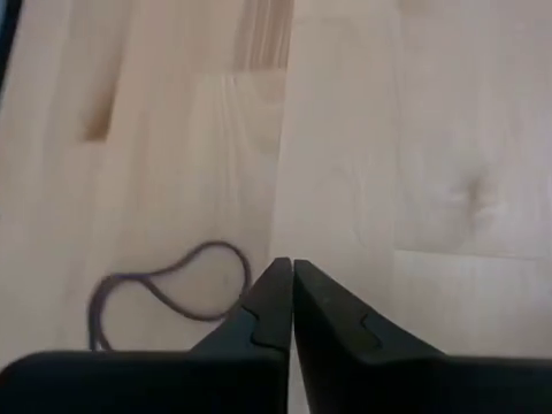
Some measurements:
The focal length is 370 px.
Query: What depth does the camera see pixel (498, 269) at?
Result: About 12.4 cm
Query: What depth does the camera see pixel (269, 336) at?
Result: About 6.2 cm
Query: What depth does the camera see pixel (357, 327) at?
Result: About 6.7 cm
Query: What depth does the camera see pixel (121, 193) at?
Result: About 17.8 cm
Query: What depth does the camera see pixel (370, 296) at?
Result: About 13.5 cm
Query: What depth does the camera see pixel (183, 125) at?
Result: About 17.5 cm
